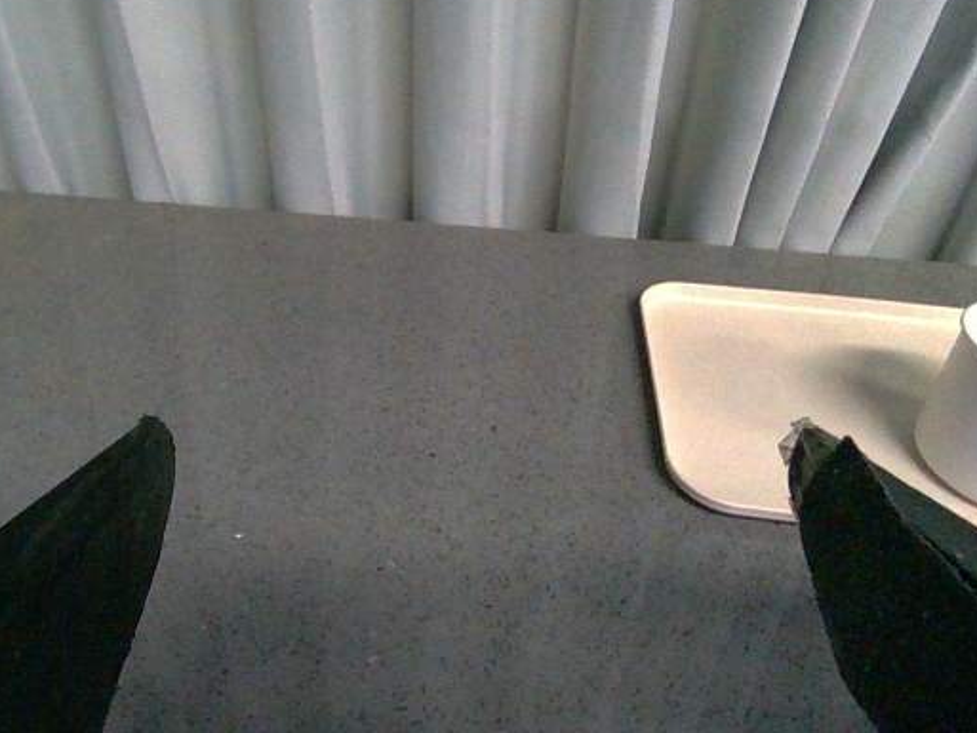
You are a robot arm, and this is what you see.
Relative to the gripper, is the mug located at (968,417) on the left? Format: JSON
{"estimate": false}

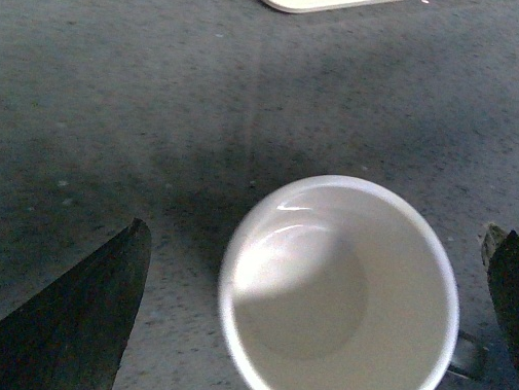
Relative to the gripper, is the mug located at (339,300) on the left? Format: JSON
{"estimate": false}

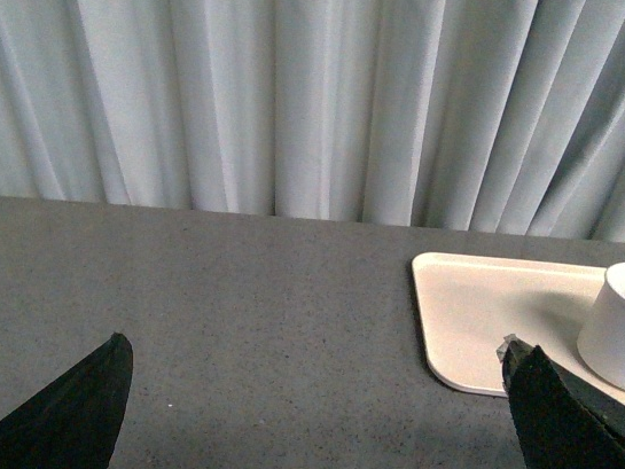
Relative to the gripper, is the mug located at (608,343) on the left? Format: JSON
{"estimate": false}

